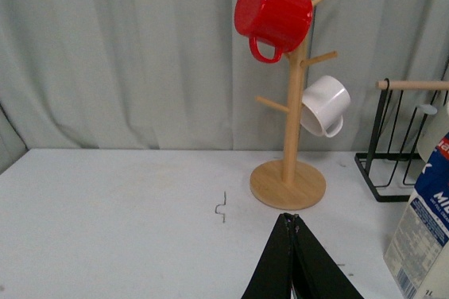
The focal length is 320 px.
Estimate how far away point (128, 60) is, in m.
0.512
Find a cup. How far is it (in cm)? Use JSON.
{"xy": [272, 13], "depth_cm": 34.4}
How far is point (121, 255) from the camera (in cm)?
40.6
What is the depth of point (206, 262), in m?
0.399
